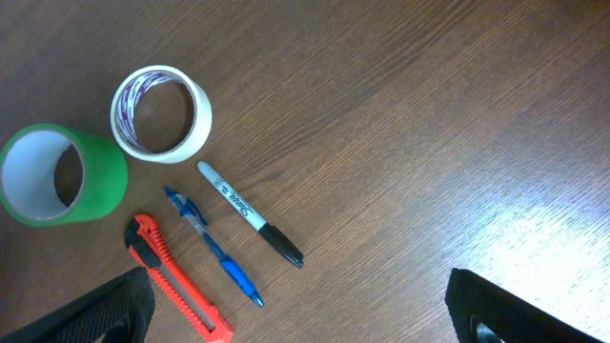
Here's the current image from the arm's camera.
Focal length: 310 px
### To get the green tape roll at pixel (x=34, y=148) out of the picture by the shortest sideways route, do I slide it left or right?
left

### Should a gripper that must stay clear of the white tape roll at pixel (x=151, y=75) avoid moving left from the green tape roll at pixel (x=34, y=148), as seen by the camera?
no

### If you cut the picture in two and binned the half without the white tape roll at pixel (x=151, y=75), which half, right or left, did you bin?
right

